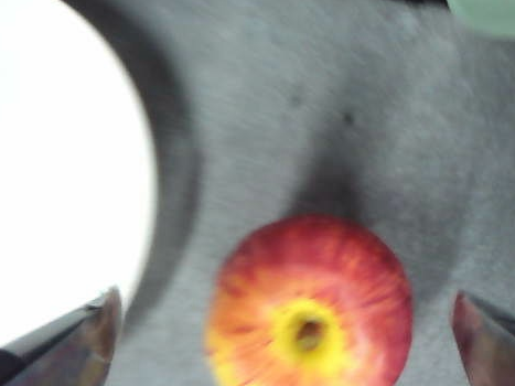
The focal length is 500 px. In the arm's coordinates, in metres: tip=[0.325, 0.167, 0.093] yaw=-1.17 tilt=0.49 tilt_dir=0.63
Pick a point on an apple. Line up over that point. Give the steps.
Apple: at (308, 336)
Spot straight below the gripper: (294, 299)
Error right in the picture: about 0.003 m
Error up in the picture: about -0.012 m
Picture right, in the arm's axes = (cos(yaw), sin(yaw)) = (cos(-1.17), sin(-1.17)) = (0.390, -0.921)
Picture up, in the arm's axes = (-sin(yaw), cos(yaw)) = (0.921, 0.390)
Move = error right * picture right + error up * picture up = 0.003 * (0.390, -0.921) + (-0.012) * (0.921, 0.390) = (-0.010, -0.007) m
New position = tip + move = (0.325, 0.167) + (-0.010, -0.007) = (0.315, 0.160) m
Length of the move = sqrt((-0.010)^2 + (-0.007)^2) = 0.012 m
Lined up to begin with (within 0.02 m)? 0.012 < 0.02, so yes
